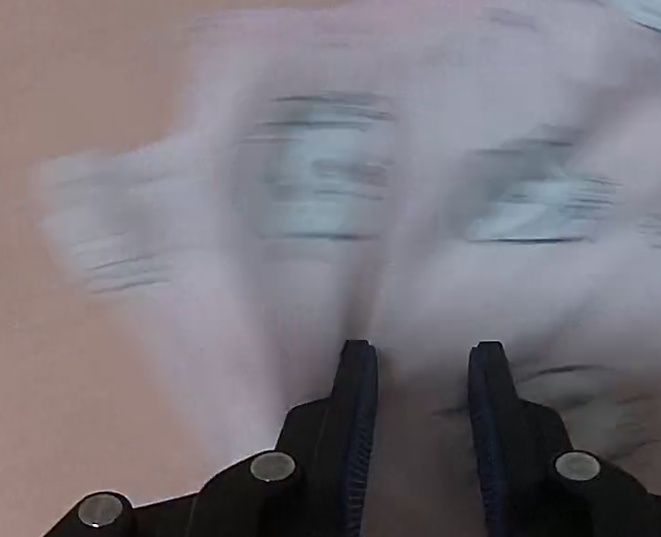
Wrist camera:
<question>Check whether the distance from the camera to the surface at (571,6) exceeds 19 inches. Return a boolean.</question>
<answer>False</answer>
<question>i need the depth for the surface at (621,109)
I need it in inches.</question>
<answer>6.8 inches.</answer>
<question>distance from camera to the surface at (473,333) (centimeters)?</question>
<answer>14.7 centimeters.</answer>
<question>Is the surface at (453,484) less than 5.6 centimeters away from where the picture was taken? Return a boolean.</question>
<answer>False</answer>
